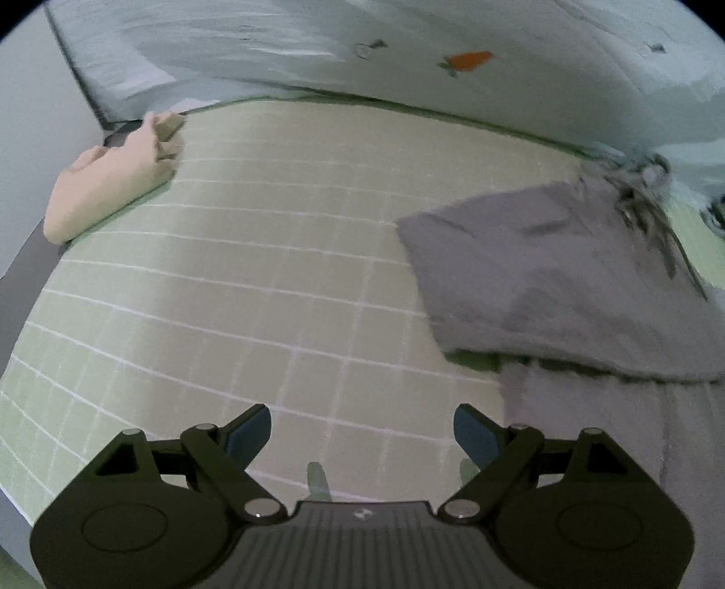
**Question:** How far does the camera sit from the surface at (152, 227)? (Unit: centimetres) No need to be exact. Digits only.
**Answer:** 32

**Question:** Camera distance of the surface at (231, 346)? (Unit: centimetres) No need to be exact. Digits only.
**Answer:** 25

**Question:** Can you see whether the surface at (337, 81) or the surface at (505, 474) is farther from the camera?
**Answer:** surface at (337, 81)

